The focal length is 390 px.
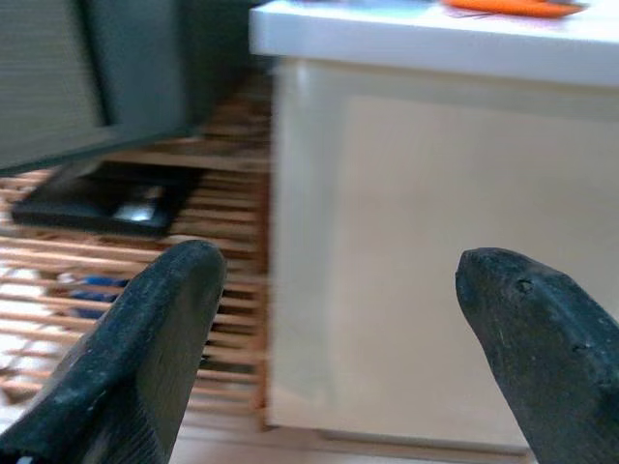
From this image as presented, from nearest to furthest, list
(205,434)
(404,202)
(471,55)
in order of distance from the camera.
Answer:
(471,55)
(404,202)
(205,434)

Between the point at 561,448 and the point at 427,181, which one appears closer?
the point at 561,448

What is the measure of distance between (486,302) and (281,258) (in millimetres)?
419

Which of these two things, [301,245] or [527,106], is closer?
[527,106]

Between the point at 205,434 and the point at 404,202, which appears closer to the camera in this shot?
the point at 404,202

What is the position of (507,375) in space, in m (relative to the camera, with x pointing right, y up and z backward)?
(0.041, -0.031, -0.082)

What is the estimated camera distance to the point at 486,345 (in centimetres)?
9.0

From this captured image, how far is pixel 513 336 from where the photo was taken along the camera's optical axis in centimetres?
7.8

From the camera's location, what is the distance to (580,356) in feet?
0.20

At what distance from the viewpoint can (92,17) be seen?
1.203 ft

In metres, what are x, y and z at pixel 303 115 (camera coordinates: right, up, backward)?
(-0.008, 0.111, -0.395)

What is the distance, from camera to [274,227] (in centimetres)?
47.4

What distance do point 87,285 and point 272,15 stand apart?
0.71 m

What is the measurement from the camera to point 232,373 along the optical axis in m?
0.87

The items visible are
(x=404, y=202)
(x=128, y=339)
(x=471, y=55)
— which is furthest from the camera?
(x=404, y=202)

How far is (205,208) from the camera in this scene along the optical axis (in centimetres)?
74.6

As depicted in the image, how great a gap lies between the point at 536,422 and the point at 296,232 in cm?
40.6

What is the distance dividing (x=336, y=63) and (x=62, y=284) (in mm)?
772

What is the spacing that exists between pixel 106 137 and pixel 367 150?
28.2 cm

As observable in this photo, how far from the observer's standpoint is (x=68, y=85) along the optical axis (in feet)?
1.28

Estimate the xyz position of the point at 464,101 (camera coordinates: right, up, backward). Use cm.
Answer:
(14.4, 11.7, -37.1)

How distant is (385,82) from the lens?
1.202ft

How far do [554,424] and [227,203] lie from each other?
0.73 metres
